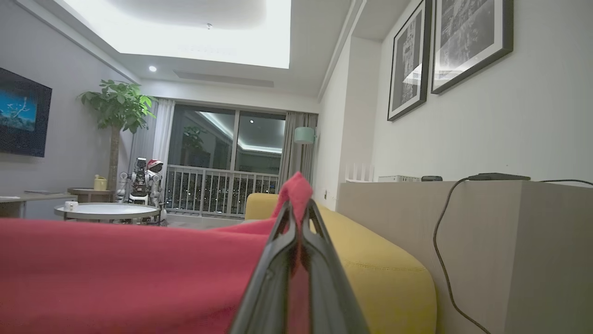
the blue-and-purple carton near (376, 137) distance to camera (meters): no blue-and-purple carton visible
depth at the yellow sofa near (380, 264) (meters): 0.5
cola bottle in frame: 0
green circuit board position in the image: not in view
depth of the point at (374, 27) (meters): 1.8
